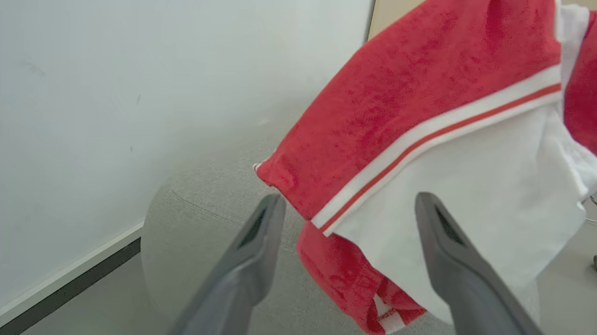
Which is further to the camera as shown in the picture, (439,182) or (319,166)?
(319,166)

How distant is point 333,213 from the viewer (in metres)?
0.171

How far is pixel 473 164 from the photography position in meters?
0.141

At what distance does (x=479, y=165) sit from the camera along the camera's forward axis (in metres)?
0.140

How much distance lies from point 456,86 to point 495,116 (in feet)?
0.079

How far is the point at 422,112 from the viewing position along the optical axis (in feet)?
0.503

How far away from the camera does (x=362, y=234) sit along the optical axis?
168mm

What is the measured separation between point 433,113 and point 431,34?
0.137ft

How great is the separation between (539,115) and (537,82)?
14 mm

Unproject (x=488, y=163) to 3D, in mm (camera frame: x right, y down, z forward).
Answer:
(87, -2, 139)

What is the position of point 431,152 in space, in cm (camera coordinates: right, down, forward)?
(6.4, -0.7, 14.9)

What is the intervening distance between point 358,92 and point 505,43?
73 mm

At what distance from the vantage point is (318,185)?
177 mm

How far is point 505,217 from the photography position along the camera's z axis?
13.7 centimetres

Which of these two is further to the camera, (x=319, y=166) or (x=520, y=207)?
(x=319, y=166)

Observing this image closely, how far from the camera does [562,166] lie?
0.123 meters
